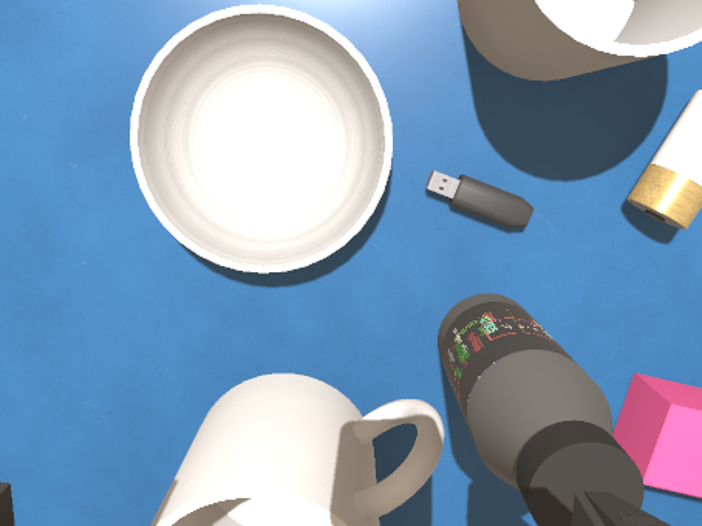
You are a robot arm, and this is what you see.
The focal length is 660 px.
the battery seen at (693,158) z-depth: 0.260 meters.
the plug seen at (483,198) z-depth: 0.277 meters.
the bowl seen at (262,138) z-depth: 0.278 meters.
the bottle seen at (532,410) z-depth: 0.192 meters.
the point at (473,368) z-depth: 0.230 meters.
